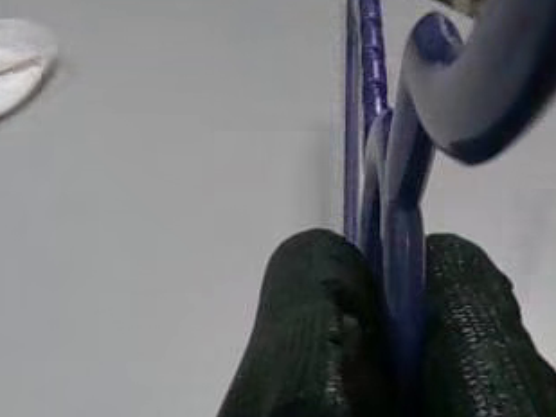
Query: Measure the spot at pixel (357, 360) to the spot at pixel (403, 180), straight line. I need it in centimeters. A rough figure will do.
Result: 2 cm.
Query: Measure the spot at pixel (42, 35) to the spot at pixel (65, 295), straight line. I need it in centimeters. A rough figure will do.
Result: 23 cm.
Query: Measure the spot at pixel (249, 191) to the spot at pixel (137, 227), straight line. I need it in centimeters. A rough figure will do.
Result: 5 cm.
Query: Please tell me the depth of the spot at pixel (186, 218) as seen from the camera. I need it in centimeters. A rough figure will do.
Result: 29 cm.
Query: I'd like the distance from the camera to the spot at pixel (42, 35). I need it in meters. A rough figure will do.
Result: 0.43 m.
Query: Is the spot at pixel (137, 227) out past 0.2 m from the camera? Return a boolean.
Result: True
